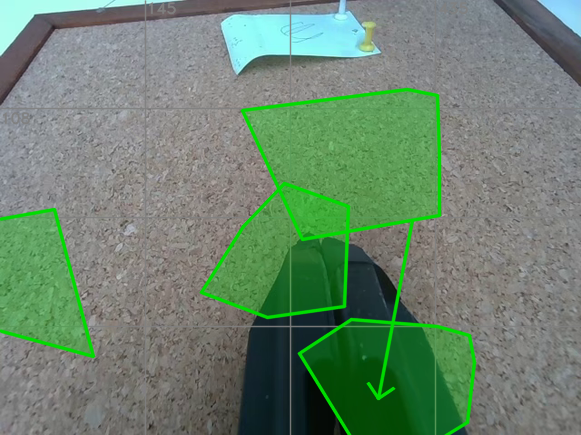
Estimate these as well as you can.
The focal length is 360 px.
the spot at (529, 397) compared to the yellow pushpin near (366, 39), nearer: the spot at (529, 397)
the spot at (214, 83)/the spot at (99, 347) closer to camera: the spot at (99, 347)
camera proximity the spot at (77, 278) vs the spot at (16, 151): the spot at (77, 278)
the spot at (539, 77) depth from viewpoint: 6 in
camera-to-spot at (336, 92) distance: 6 in
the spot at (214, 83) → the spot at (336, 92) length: 2 in
